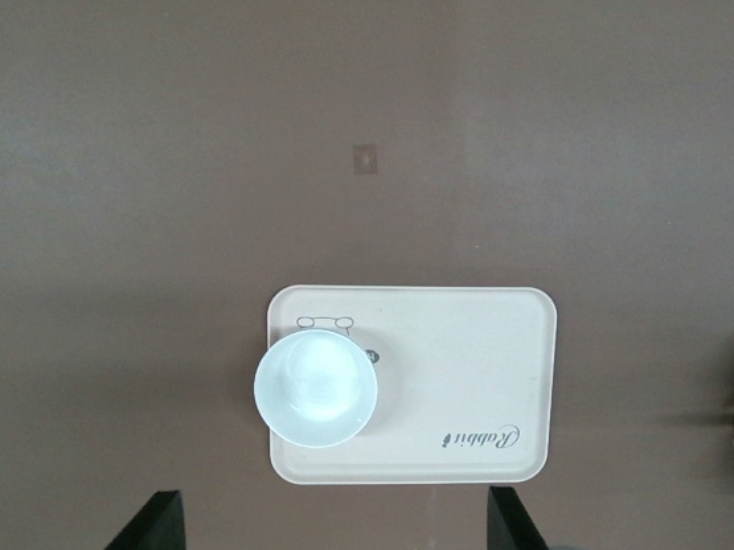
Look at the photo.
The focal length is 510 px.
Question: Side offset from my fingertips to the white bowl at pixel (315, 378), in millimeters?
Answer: 48 to the left

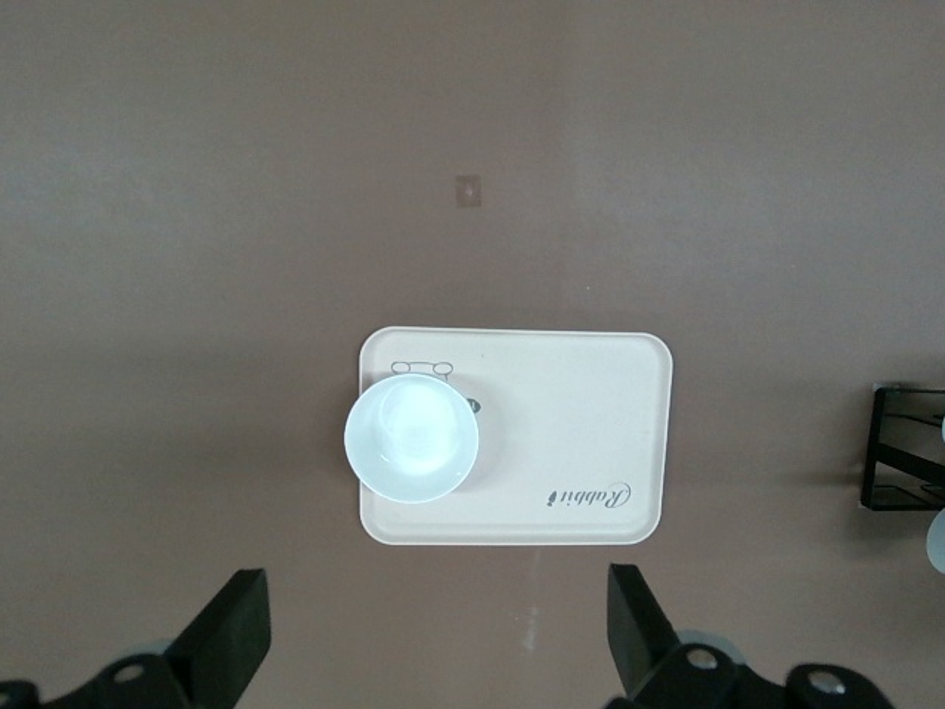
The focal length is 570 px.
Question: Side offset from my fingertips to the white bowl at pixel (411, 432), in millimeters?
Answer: 54 to the left

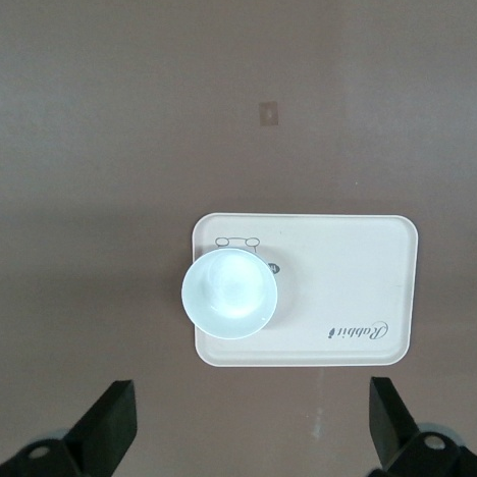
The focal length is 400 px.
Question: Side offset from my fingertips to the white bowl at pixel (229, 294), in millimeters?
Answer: 57 to the left

